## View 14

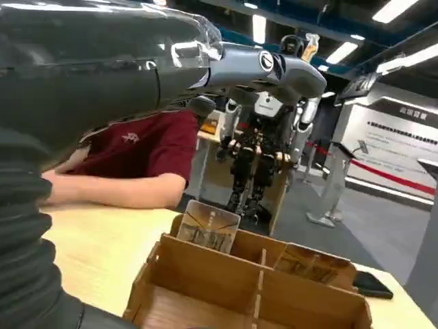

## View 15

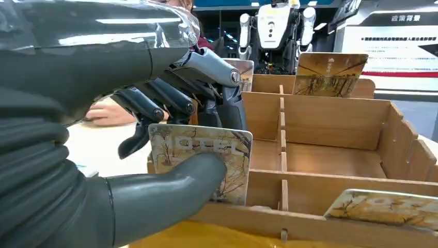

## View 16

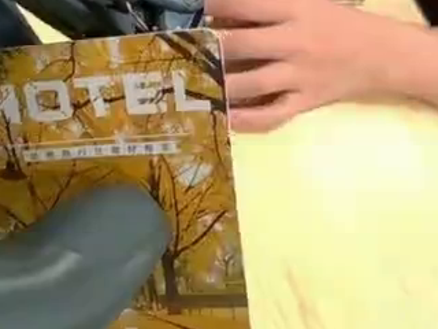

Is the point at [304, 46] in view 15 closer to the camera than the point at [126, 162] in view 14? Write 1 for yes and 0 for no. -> 0
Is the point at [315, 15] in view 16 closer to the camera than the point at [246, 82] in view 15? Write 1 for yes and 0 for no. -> 0
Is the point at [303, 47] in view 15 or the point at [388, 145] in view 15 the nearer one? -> The point at [388, 145] in view 15
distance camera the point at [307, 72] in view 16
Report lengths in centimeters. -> Approx. 35 cm
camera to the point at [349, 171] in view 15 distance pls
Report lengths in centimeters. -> Approx. 19 cm
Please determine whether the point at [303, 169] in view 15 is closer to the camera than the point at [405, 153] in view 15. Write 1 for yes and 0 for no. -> 0
